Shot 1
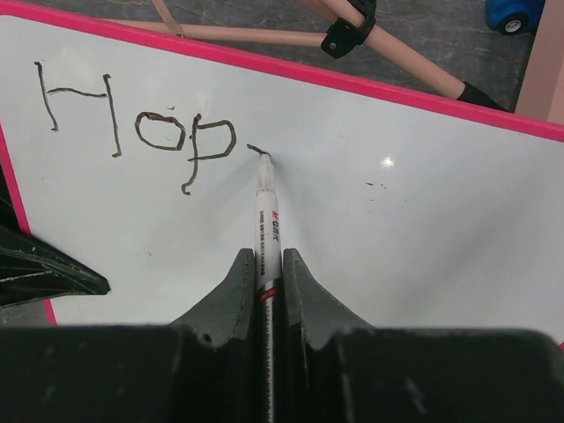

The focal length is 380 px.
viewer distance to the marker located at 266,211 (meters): 0.14
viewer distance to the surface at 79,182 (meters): 0.21
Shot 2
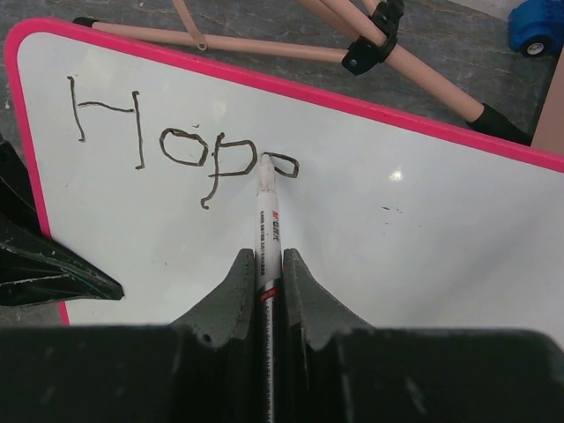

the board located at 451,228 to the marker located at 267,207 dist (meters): 0.10
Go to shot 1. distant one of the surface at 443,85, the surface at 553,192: surface at 443,85
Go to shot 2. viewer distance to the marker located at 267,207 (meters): 0.14
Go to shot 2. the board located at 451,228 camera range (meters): 0.19
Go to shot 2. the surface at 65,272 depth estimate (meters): 0.25
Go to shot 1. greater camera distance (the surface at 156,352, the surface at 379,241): surface at 379,241
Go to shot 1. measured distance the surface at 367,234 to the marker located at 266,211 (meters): 0.08
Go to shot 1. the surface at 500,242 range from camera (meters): 0.20
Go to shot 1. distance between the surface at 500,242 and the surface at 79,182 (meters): 0.23
